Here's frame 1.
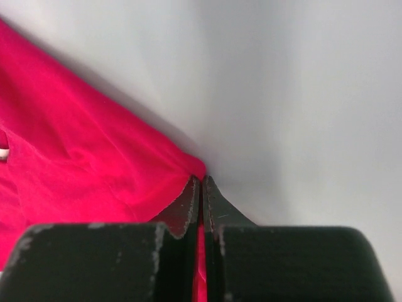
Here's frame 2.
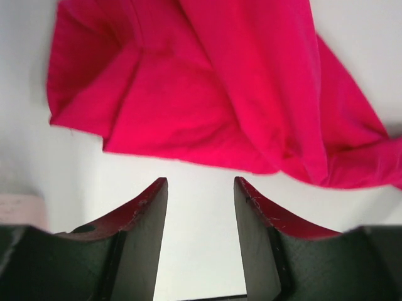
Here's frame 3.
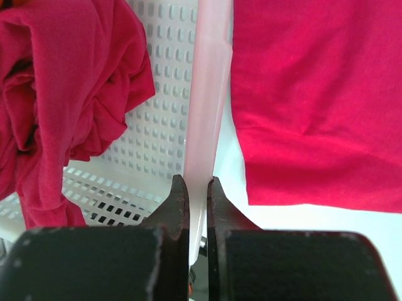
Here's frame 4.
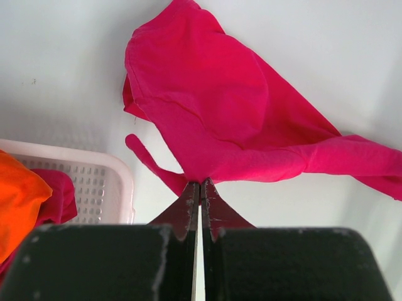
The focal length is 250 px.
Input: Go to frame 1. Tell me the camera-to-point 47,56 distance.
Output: about 14.8cm
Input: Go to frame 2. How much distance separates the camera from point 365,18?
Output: about 22.2cm
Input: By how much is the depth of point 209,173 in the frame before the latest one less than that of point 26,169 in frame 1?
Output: 5.8cm
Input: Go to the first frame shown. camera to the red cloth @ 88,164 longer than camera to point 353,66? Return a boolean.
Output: true
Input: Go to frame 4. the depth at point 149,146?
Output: about 38.2cm
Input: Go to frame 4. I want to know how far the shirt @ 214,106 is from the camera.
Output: about 35.6cm
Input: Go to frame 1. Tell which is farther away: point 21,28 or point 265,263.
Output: point 21,28
